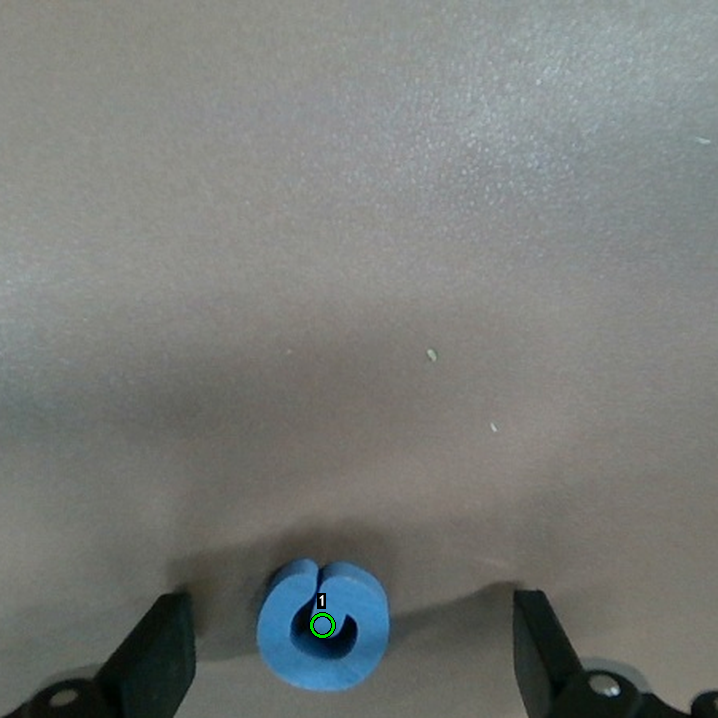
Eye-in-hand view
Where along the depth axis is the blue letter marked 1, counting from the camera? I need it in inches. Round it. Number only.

6

